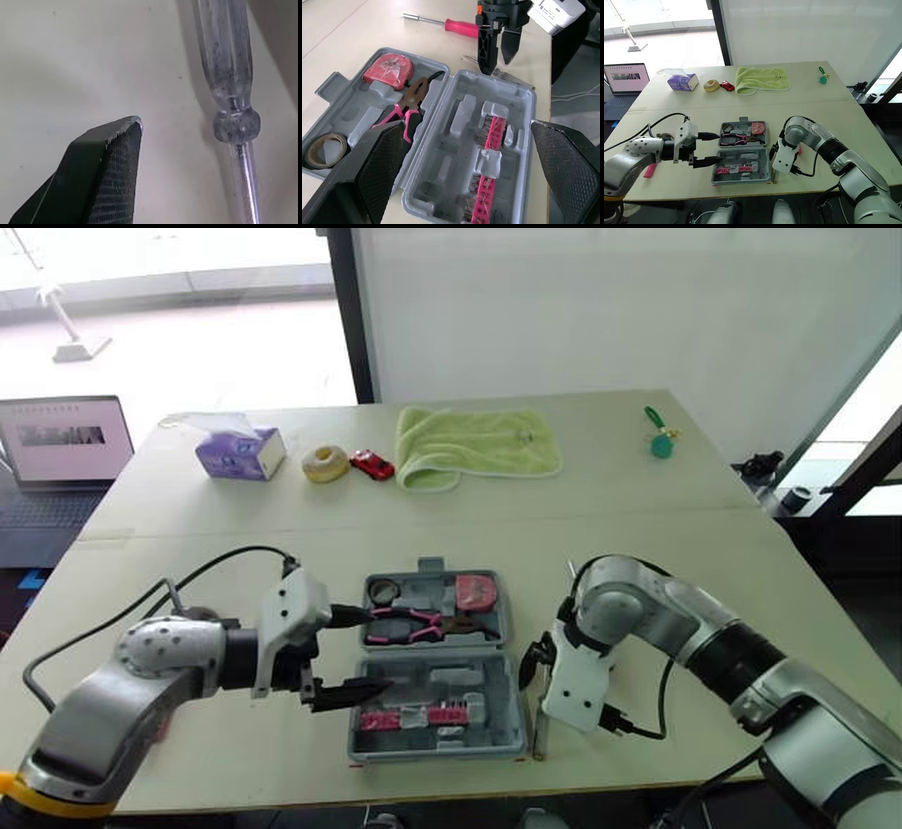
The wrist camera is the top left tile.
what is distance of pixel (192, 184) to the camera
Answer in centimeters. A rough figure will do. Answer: 11cm
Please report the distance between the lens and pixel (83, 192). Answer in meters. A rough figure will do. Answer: 0.07m
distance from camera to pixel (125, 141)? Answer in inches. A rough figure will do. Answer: 4in
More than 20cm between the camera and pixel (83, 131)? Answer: No
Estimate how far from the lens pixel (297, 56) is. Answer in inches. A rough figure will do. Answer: 4in
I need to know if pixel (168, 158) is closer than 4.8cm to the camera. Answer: No
